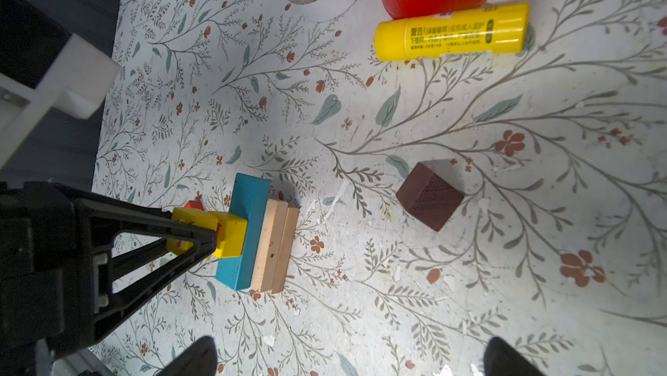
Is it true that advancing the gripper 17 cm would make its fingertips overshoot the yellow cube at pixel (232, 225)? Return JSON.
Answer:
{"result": true}
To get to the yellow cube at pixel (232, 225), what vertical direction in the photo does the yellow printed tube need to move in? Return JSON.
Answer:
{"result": "down"}
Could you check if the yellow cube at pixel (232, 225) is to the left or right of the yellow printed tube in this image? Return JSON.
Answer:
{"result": "left"}
